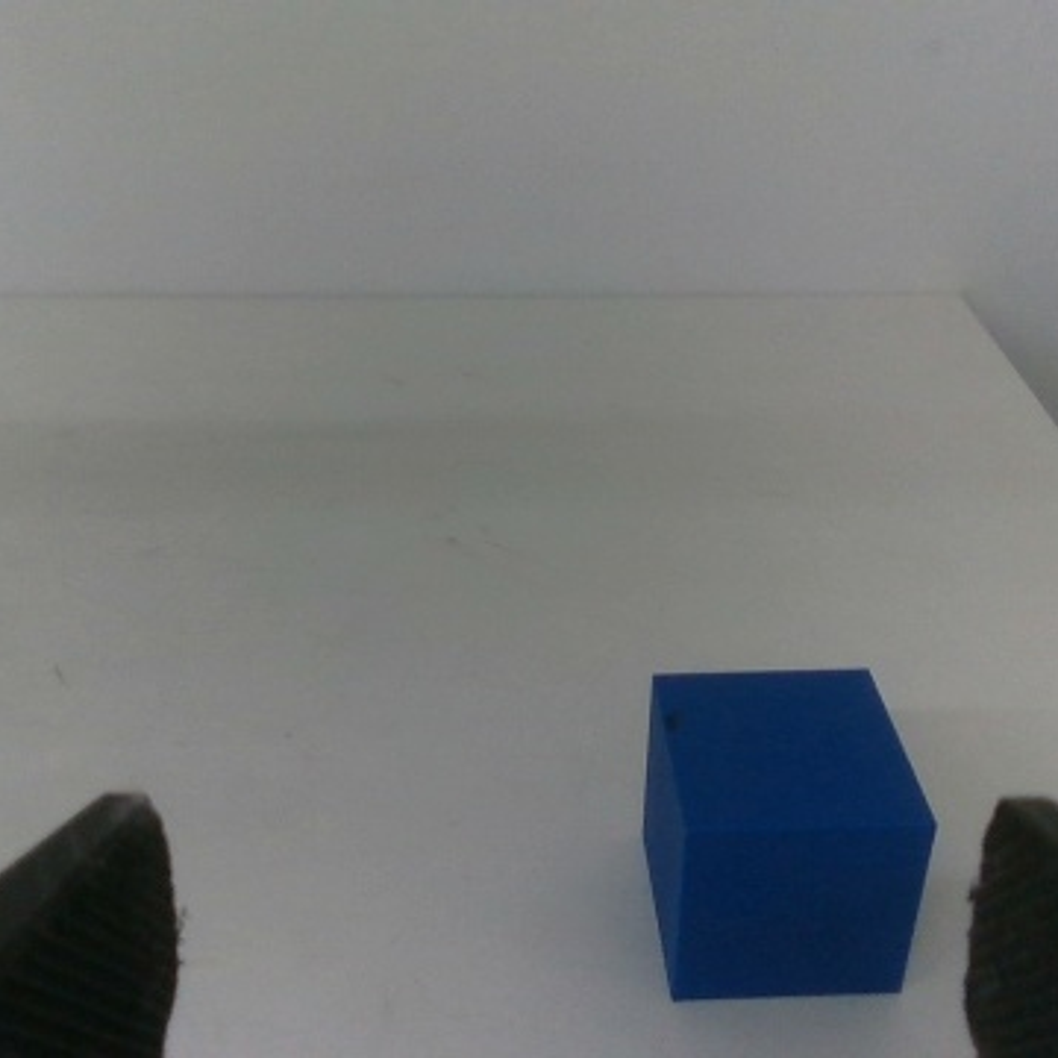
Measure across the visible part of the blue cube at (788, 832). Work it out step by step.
Physical size ~ 6.7 cm
Endpoints: (785, 675), (792, 995)
Size in pixels = sqrt((792 - 785)**2 + (995 - 675)**2) = 320 px
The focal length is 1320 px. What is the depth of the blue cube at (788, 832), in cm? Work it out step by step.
Distance from the camera = focal length * physical size / size in pixels = 1320 * 6.7 / 320 = 27.6 cm
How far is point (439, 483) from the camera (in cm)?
48.0
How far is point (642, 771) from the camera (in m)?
0.347
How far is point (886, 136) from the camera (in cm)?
59.9
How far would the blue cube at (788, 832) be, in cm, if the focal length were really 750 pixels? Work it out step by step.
Distance from the camera = focal length * physical size / size in pixels = 750 * 6.7 / 320 = 15.7 cm
